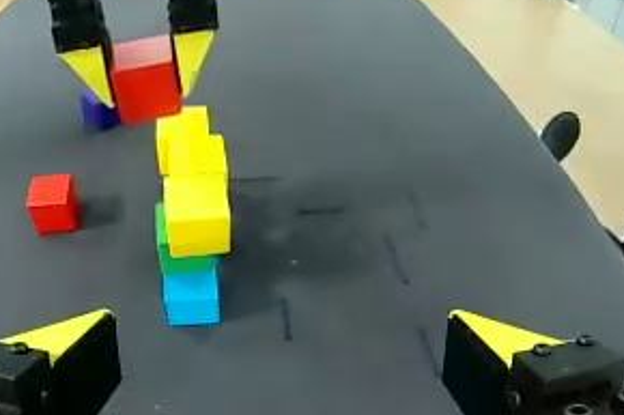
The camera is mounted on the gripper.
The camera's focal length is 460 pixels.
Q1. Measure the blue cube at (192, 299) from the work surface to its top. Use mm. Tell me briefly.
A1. It stands 31 mm high.

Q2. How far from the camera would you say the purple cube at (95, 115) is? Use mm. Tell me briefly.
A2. I'd estimate 372 mm.

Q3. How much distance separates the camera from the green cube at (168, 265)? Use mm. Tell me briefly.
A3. About 238 mm from the camera.

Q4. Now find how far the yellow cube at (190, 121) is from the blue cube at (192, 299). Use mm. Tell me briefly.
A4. About 103 mm.

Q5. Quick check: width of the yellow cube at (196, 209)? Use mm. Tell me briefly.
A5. I'd put it at 29 mm.

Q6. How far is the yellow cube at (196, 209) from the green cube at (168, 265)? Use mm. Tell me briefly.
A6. Just about 50 mm.

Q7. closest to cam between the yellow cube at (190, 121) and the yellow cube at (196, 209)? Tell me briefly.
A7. The yellow cube at (196, 209) sits closer.

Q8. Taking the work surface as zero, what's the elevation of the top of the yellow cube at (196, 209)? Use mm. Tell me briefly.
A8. Its top is 87 mm up.

